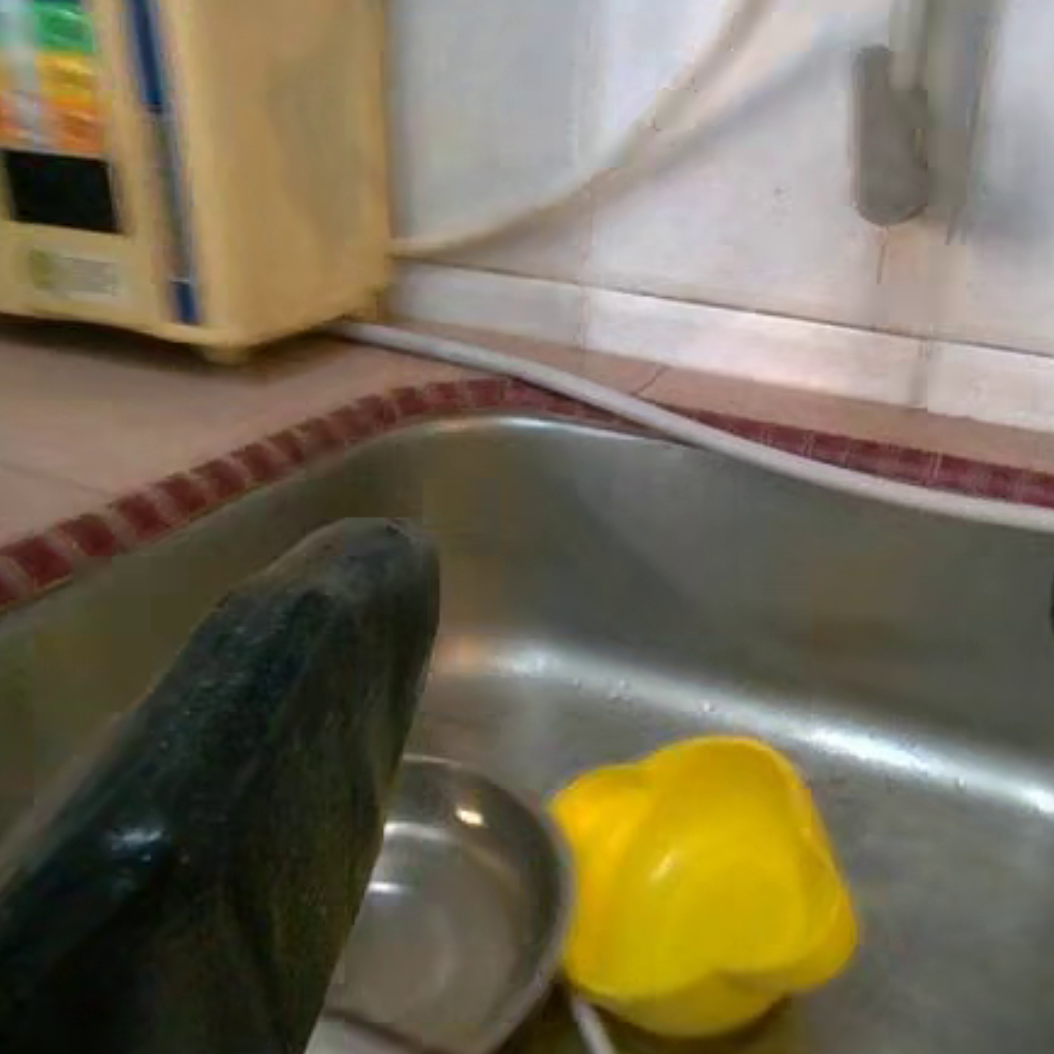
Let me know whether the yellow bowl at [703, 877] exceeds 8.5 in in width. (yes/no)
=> no
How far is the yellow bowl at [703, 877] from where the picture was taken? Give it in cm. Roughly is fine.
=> The camera is 37 cm from the yellow bowl at [703, 877].
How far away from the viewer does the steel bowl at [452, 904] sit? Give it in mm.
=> Its depth is about 387 mm.
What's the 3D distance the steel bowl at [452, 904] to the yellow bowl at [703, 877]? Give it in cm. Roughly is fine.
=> They're about 10 cm apart.
